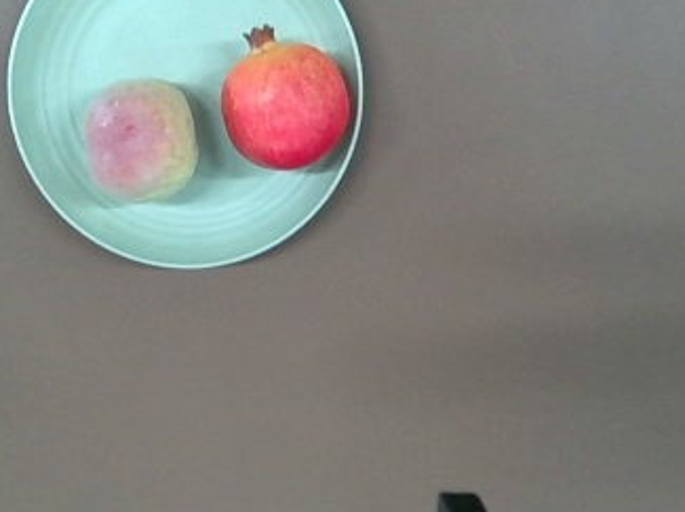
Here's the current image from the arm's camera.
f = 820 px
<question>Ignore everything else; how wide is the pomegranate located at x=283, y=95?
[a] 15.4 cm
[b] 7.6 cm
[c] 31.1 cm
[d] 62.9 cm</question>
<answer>[b]</answer>
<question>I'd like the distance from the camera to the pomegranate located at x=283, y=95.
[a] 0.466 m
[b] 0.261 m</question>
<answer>[a]</answer>
